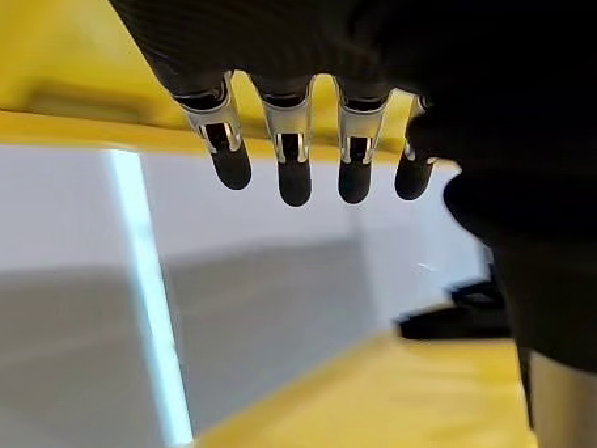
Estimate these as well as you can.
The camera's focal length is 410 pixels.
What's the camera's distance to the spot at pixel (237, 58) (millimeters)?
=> roughly 90 millimeters
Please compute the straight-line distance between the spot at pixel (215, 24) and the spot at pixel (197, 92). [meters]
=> roughly 0.052 meters
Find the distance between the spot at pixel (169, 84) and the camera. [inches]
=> roughly 4.6 inches
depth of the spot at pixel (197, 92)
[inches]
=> roughly 5.1 inches
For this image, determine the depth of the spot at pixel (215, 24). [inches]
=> roughly 3.2 inches
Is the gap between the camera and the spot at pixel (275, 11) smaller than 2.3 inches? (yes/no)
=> no
